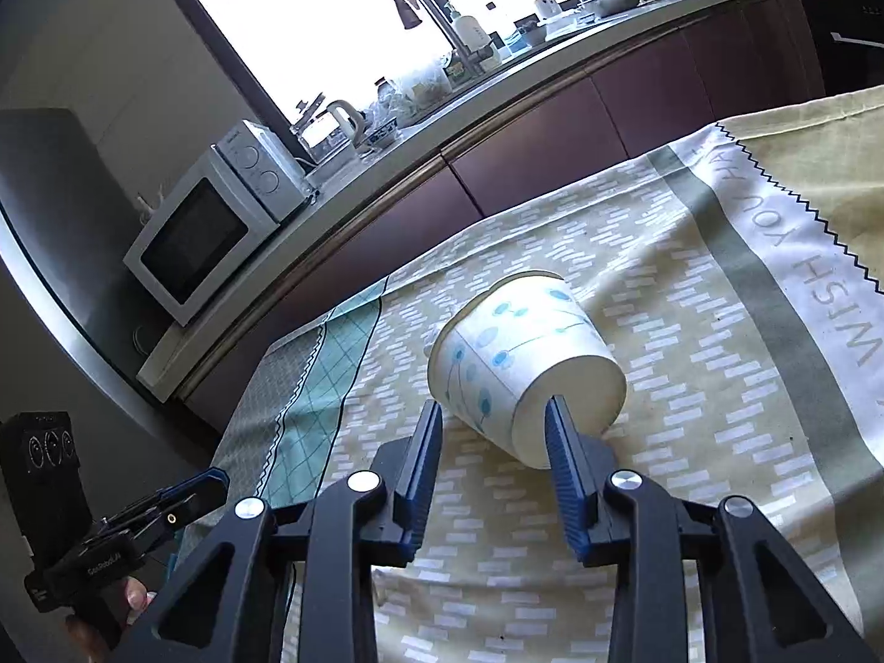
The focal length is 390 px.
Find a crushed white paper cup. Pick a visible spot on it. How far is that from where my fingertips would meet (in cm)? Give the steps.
Where the fingertips would meet: at (493, 421), depth ≈ 12.9 cm
Crushed white paper cup: at (519, 345), depth ≈ 14.1 cm
Ahead = object depth - fingertip depth = 14.1 - 12.9 = 1.2 cm
Right of the fingertips ≈ 1.0 cm
Down from the fingertips ≈ -2.6 cm
Straight-line distance = √(ahead² + right² + down²) = √(1.2² + 1.0² + (-2.6)²) = 3.0 cm
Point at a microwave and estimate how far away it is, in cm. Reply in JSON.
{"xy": [246, 184], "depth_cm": 66.3}
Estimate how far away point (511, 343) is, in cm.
14.4
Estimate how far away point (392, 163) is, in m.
0.596
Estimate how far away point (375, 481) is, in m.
0.077
